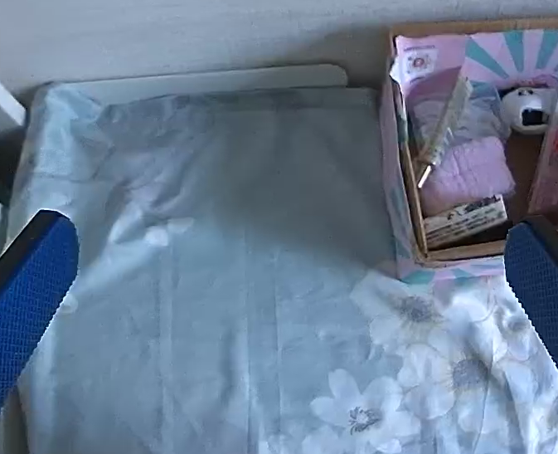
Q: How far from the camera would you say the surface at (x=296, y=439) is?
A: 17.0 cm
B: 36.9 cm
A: B
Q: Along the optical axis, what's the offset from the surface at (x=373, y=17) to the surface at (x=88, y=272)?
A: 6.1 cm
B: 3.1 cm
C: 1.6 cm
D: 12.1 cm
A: A
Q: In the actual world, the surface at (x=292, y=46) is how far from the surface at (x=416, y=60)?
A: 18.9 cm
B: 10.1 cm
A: B
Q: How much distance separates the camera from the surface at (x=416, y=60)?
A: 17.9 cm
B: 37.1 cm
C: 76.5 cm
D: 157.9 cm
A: B
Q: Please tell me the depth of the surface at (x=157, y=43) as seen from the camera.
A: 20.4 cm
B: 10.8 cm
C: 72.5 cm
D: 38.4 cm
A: D
